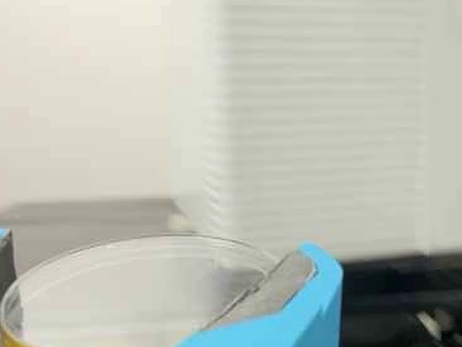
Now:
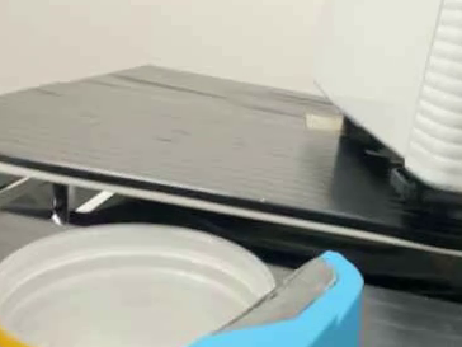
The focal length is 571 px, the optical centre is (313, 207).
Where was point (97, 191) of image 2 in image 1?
out of view
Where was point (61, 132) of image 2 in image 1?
out of view
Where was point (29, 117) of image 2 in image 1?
out of view
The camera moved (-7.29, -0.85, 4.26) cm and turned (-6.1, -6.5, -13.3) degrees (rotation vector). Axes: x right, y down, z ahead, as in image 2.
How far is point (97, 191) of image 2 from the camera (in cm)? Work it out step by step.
Same point in image 1: out of view, so can't triangulate
Depth by eye ≈ 38.7 cm
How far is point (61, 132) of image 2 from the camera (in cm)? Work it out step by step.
Same point in image 1: out of view, so can't triangulate
Depth by eye ≈ 45.0 cm
